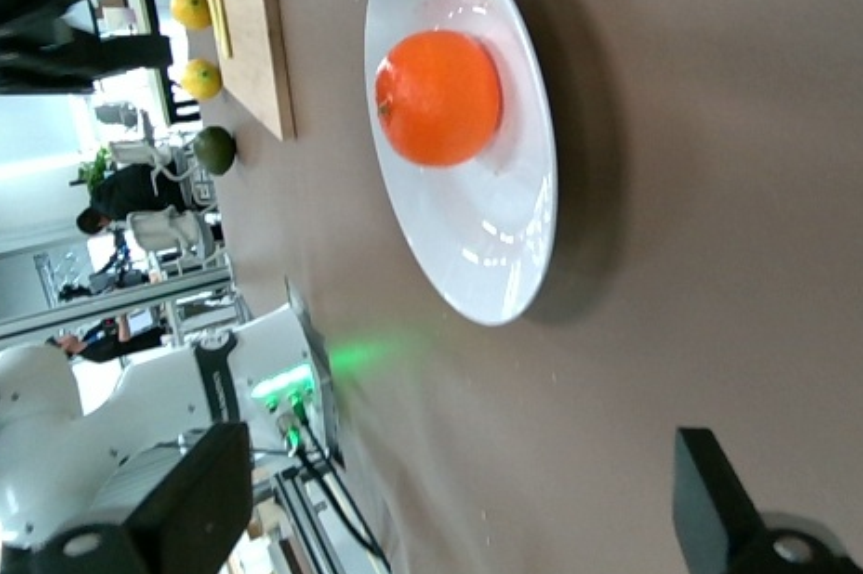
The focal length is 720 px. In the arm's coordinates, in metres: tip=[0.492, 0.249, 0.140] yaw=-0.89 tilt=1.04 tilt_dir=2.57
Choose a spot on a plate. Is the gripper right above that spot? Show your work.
Plate: pixel (491, 236)
Where the gripper would land: (852, 272)
Offset right in the picture ≈ -0.217 m
Offset up in the picture ≈ -0.077 m, ignoring height (the point only appears above the landing spot because of the viewpoint)
Picture right, in the arm's axes = (cos(yaw), sin(yaw)) = (cos(-0.89), sin(-0.89)) = (0.629, -0.777)
Picture up, in the arm's axes = (-sin(yaw), cos(yaw)) = (0.777, 0.629)
Move = offset right × picture right + offset up × picture up = -0.217 × (0.629, -0.777) + (-0.077) × (0.777, 0.629) = (-0.196, 0.120) m
Goal = tip + move = (0.492, 0.249) + (-0.196, 0.120) = (0.296, 0.369) m
Distance to move = √((-0.196)² + 0.120²) = 0.230 m
Lined up (within 0.02 m)? 0.230 ≥ 0.02, so no
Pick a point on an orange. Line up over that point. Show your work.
Orange: pixel (439, 97)
Where the gripper would land: (852, 272)
Offset right in the picture ≈ -0.209 m
Offset up in the picture ≈ 0.016 m
Picture right, in the arm's axes = (cos(yaw), sin(yaw)) = (cos(-0.89), sin(-0.89)) = (0.629, -0.777)
Picture up, in the arm's axes = (-sin(yaw), cos(yaw)) = (0.777, 0.629)
Move = offset right × picture right + offset up × picture up = -0.209 × (0.629, -0.777) + 0.016 × (0.777, 0.629) = (-0.119, 0.172) m
Goal = tip + move = (0.492, 0.249) + (-0.119, 0.172) = (0.373, 0.421) m
Distance to move = √((-0.119)² + 0.172²) = 0.209 m
Lined up before the move (within 0.02 m)? 0.209 ≥ 0.02, so no
